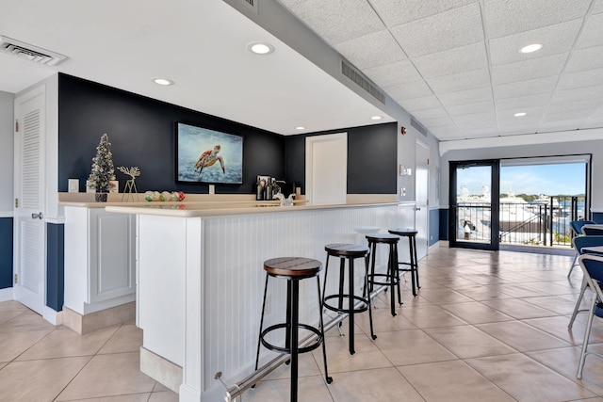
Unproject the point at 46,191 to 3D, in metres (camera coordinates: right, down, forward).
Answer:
(-2.45, -0.09, 2.88)

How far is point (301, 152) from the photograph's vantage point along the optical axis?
5.52m

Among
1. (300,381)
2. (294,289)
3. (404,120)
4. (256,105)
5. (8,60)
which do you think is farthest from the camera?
(404,120)

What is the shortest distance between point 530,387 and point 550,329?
1.15m

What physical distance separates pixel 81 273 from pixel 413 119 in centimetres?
507

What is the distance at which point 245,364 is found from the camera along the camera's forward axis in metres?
1.90

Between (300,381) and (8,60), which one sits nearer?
(300,381)

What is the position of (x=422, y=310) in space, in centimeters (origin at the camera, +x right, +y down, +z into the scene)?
(130, 117, 321)

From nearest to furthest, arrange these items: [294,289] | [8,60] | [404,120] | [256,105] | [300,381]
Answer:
1. [294,289]
2. [300,381]
3. [8,60]
4. [256,105]
5. [404,120]

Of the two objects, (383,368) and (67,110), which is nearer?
(383,368)

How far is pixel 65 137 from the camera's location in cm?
282

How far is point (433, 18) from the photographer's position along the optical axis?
225 cm

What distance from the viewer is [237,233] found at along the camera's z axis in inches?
71.9

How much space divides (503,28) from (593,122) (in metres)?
4.96

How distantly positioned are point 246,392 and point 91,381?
3.38ft

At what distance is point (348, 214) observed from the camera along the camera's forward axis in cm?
309

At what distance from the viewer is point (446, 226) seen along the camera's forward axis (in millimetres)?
7344

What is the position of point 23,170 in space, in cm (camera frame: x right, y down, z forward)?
(-301, -33, 324)

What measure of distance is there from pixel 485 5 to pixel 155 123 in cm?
343

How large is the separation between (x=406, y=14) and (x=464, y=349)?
2.60 meters

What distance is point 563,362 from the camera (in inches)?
85.7

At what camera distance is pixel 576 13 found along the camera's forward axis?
87.1 inches

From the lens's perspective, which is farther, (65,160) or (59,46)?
(65,160)
